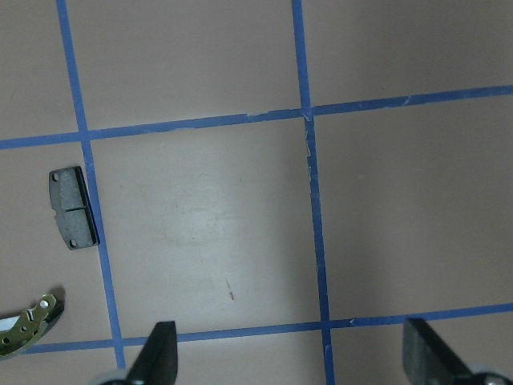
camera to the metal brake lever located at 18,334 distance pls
The distance between the camera and the metal brake lever located at 18,334 comes out to 0.414 meters.

